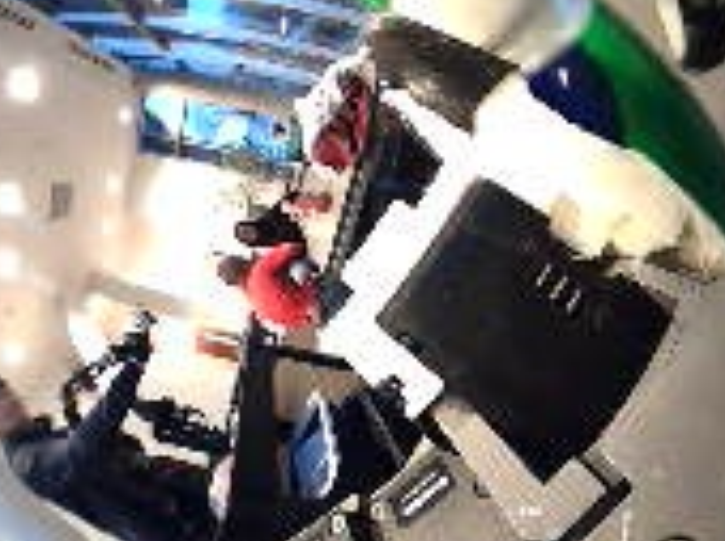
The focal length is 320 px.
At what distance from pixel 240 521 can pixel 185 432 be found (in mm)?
689

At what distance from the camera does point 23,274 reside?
2691 mm

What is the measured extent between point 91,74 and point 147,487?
531.1cm

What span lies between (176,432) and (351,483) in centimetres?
74.0

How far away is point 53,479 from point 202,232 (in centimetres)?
523.4

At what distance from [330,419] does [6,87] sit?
4373mm

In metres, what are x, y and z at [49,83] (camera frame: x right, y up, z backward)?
(-3.651, 2.391, -2.344)

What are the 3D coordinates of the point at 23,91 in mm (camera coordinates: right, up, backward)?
(-3633, 2100, -1985)

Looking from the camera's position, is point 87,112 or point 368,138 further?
point 87,112

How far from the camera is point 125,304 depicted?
15.957 ft

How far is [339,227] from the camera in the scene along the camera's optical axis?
126.5cm

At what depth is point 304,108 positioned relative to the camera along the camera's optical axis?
134.7 centimetres

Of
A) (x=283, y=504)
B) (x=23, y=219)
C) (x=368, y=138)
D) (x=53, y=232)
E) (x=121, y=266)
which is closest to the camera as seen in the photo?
(x=283, y=504)

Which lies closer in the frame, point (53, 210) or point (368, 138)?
point (368, 138)

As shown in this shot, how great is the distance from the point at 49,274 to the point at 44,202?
112.8 cm

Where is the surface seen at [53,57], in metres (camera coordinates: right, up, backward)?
(-3.571, 2.721, -2.260)

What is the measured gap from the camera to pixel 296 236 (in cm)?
259.2

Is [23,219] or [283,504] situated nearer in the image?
[283,504]

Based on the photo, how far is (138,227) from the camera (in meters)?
4.979

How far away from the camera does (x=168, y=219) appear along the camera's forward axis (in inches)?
200.11

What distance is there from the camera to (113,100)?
3.759m

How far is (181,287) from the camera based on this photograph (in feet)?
17.267

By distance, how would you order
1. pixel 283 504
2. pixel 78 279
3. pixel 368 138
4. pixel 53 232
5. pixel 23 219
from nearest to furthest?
1. pixel 283 504
2. pixel 368 138
3. pixel 23 219
4. pixel 53 232
5. pixel 78 279
